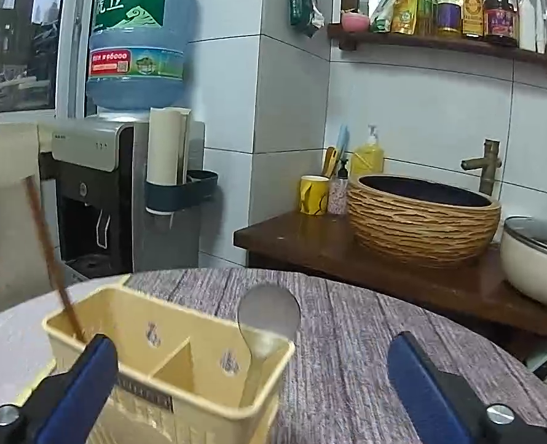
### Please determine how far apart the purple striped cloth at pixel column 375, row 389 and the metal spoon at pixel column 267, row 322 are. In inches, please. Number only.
10.0

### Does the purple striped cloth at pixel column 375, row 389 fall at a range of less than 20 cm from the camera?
no

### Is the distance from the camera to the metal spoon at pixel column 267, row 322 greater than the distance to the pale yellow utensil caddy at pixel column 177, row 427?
yes

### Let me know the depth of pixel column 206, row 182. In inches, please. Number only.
34.9

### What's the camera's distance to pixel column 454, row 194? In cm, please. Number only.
93.9

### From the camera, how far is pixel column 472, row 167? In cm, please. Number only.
88.8

